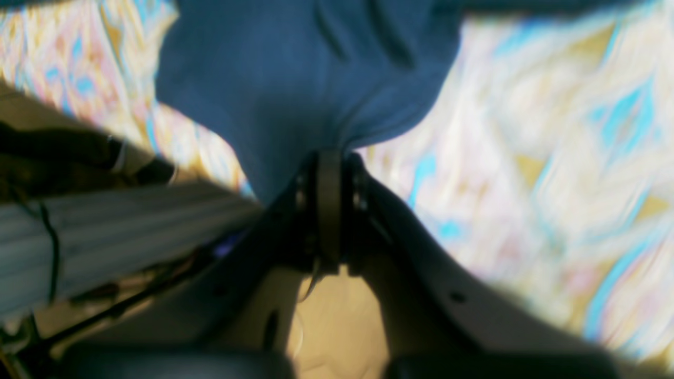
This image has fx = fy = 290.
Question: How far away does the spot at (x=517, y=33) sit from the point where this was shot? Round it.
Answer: about 12 cm

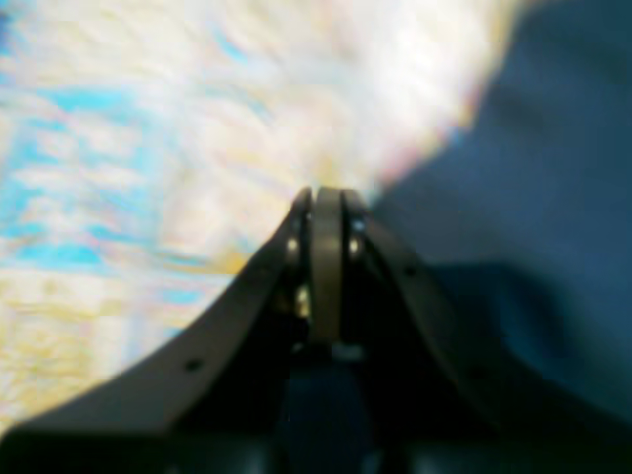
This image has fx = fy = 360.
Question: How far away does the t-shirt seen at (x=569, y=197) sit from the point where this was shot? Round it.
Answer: about 11 cm

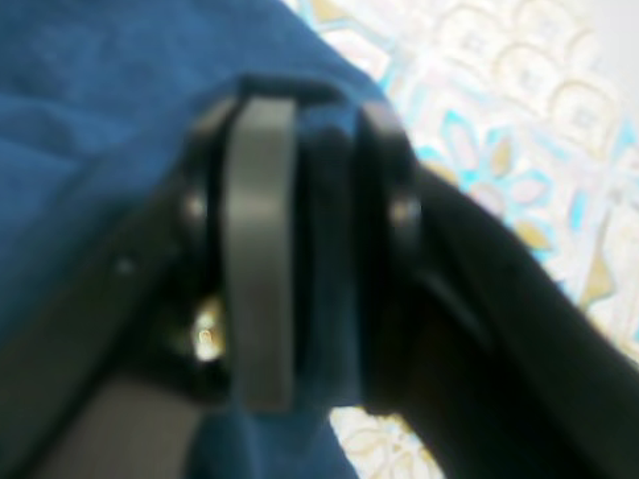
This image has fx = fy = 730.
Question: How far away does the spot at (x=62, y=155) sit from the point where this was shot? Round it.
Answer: about 19 cm

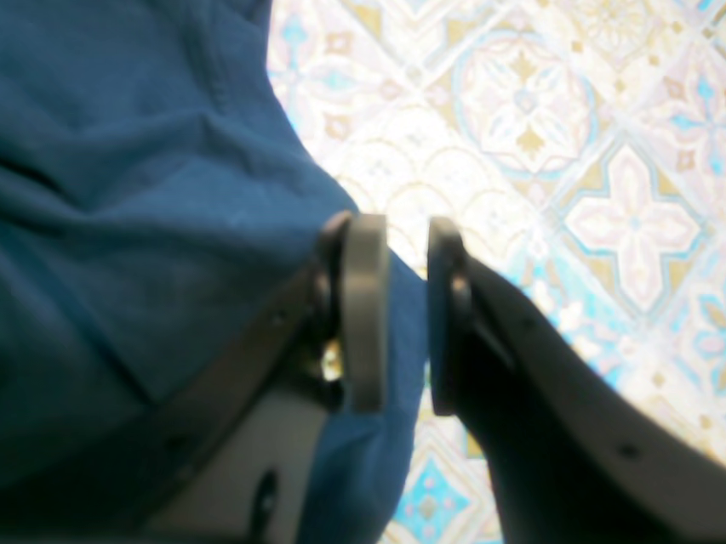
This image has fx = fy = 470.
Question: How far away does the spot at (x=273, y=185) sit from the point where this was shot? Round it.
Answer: about 19 cm

